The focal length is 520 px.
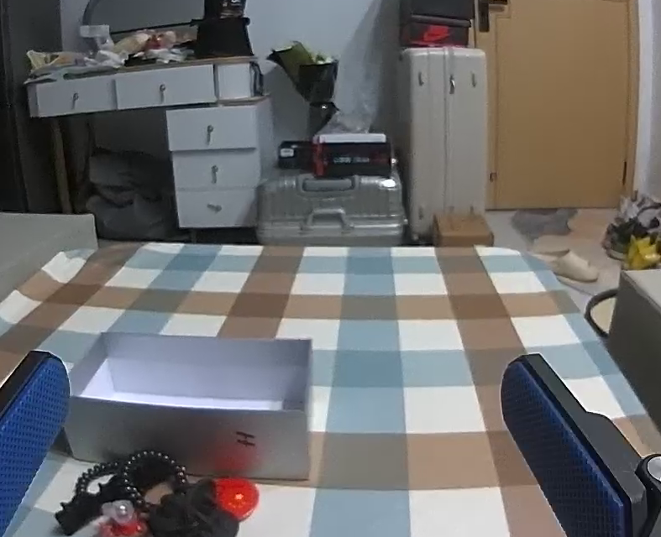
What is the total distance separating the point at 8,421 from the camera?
0.08 metres

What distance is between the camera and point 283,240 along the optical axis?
1.69 meters

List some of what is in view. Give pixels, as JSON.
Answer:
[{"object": "open silver box", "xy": [189, 405]}]

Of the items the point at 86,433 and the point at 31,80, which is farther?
the point at 31,80

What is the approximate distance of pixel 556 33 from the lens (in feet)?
6.63

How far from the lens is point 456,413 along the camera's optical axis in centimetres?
41.3

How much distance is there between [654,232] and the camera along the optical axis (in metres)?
1.73

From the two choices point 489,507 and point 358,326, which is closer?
point 489,507

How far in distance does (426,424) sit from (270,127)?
5.861ft

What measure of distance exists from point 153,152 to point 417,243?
126.9cm

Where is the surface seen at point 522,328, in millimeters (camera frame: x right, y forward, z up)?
(207, 532, -68)

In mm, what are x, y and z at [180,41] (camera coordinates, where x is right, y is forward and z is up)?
(-597, 1879, 909)

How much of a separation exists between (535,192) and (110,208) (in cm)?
193.1

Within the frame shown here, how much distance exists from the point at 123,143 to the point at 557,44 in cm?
207.6

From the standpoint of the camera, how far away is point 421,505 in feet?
1.06

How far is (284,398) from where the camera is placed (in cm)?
43.2

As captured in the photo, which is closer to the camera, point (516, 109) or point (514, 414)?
point (514, 414)

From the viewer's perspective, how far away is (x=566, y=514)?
8.1cm
